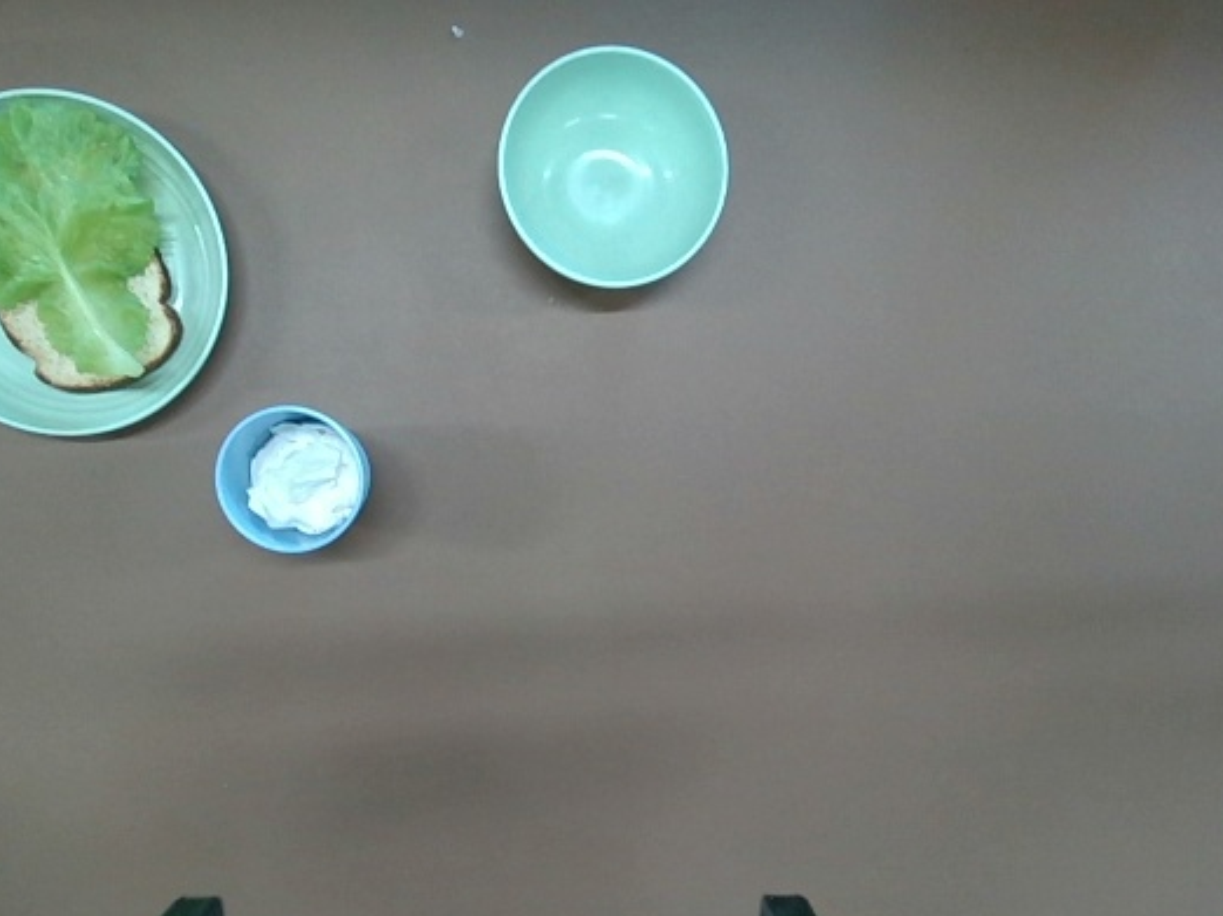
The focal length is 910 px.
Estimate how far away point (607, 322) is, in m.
0.59
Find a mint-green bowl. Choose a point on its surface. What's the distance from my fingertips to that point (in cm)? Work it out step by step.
Where the fingertips would meet: at (496, 915), depth ≈ 16.4 cm
Mint-green bowl: at (610, 141), depth ≈ 55.7 cm
Forward = object depth − fingertip depth = 55.7 − 16.4 = 39.3 cm
Right of the fingertips ≈ 4.5 cm
Down from the fingertips ≈ -32.8 cm
Distance = √(forward² + right² + down²) = √(39.3² + 4.5² + (-32.8)²) = 51.4 cm
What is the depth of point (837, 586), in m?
0.63
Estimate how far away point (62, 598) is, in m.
0.59
